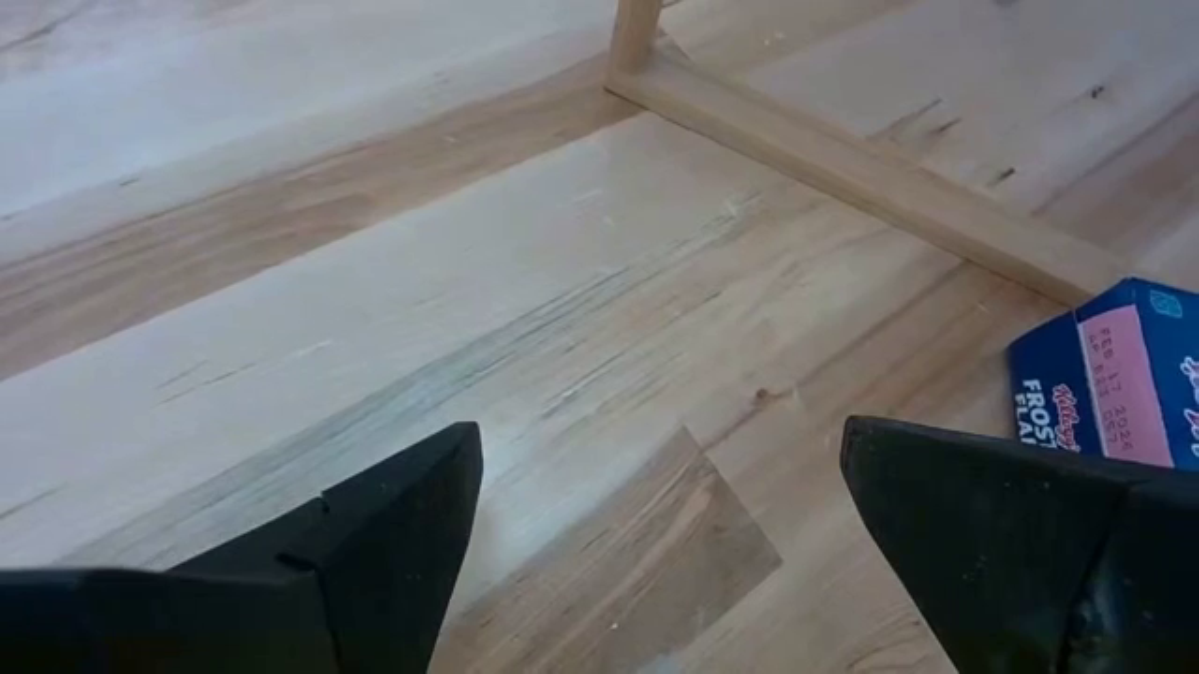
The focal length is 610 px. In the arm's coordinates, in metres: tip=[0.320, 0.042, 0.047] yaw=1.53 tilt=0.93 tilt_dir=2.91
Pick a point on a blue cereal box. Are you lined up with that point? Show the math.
Blue cereal box: pixel (1106, 366)
Where the gripper would land, going straight down: (604, 514)
Error right in the picture ≈ 0.113 m
Error up in the picture ≈ 0.031 m
Picture right, in the arm's axes = (cos(yaw), sin(yaw)) = (cos(1.53), sin(1.53)) = (0.041, 0.999)
Picture up, in the arm's axes = (-sin(yaw), cos(yaw)) = (-0.999, 0.041)
Move = error right · picture right + error up · picture up = 0.113 · (0.041, 0.999) + 0.031 · (-0.999, 0.041) = (-0.026, 0.114) m
Goal = tip + move = (0.320, 0.042) + (-0.026, 0.114) = (0.294, 0.156) m
Distance to move = √((-0.026)² + 0.114²) = 0.117 m
Lined up (within 0.02 m)? 0.117 ≥ 0.02, so no
